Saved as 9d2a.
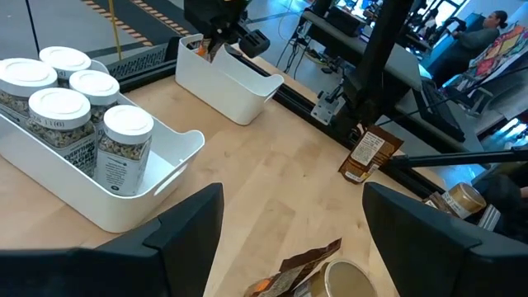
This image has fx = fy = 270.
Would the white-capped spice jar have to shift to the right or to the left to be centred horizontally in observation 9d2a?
right
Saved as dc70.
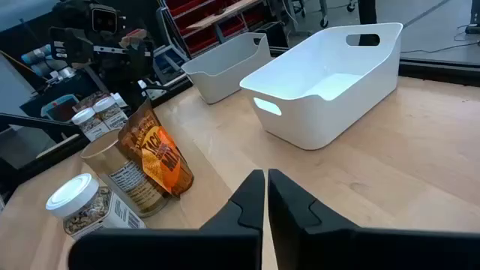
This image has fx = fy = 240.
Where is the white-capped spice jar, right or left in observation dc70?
left
